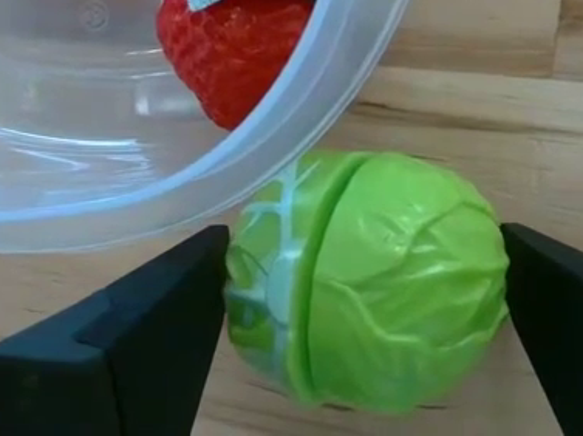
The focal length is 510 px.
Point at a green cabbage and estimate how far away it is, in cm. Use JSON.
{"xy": [364, 277], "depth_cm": 8.2}
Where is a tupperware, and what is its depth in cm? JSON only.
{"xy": [51, 189], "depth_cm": 13.8}
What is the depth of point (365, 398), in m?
0.086
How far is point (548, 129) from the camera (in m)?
0.107
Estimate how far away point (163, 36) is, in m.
0.111
